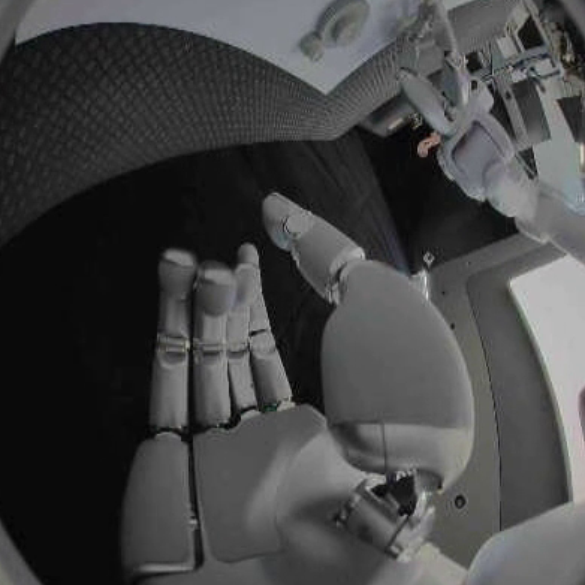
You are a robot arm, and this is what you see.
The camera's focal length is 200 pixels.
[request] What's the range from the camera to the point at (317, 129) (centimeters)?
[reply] 45.6 centimeters
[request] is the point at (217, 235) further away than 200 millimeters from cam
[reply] yes
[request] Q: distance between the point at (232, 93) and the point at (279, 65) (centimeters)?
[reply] 5.6 centimeters
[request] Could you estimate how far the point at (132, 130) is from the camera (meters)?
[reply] 0.119 meters
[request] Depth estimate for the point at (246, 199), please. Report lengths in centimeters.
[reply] 68.2 centimeters
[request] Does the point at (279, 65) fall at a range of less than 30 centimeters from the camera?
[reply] yes
